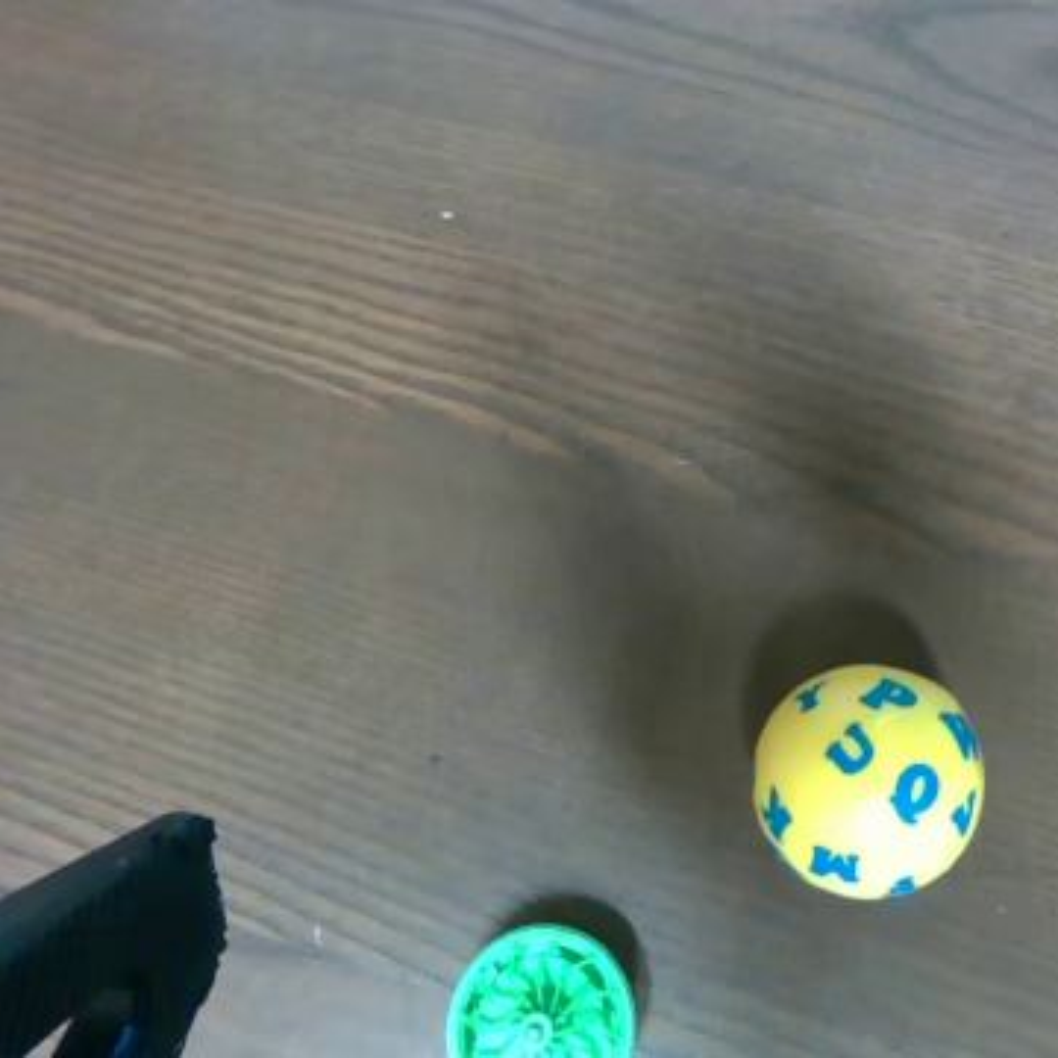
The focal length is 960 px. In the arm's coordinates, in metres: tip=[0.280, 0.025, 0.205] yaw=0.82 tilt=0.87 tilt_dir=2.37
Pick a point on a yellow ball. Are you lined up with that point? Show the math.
Yellow ball: pixel (868, 759)
Where the gripper would land if it went straight down: (643, 921)
Error right in the image ≈ 0.058 m
Error up in the image ≈ 0.038 m
Image right, in the arm's axes = (cos(yaw), sin(yaw)) = (cos(0.82), sin(0.82)) = (0.682, 0.731)
Image up, in the arm's axes = (-sin(yaw), cos(yaw)) = (-0.731, 0.682)
Move = error right × image right + error up × image up = 0.058 × (0.682, 0.731) + 0.038 × (-0.731, 0.682) = (0.012, 0.068) m
Goal = tip + move = (0.280, 0.025) + (0.012, 0.068) = (0.292, 0.093) m
Distance to move = √(0.012² + 0.068²) = 0.069 m
Lined up (within 0.02 m)? 0.069 ≥ 0.02, so no
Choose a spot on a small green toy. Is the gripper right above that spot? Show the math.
Small green toy: pixel (542, 997)
Where the gripper would land if it went straight down: (643, 921)
Error right in the image ≈ -0.028 m
Error up in the image ≈ -0.021 m
Image right, in the arm's axes = (cos(yaw), sin(yaw)) = (cos(0.82), sin(0.82)) = (0.682, 0.731)
Image up, in the arm's axes = (-sin(yaw), cos(yaw)) = (-0.731, 0.682)
Move = error right × image right + error up × image up = -0.028 × (0.682, 0.731) + (-0.021) × (-0.731, 0.682) = (-0.004, -0.035) m
Goal = tip + move = (0.280, 0.025) + (-0.004, -0.035) = (0.276, -0.010) m
Distance to move = √((-0.004)² + (-0.035)²) = 0.035 m
Lined up (within 0.02 m)? 0.035 ≥ 0.02, so no
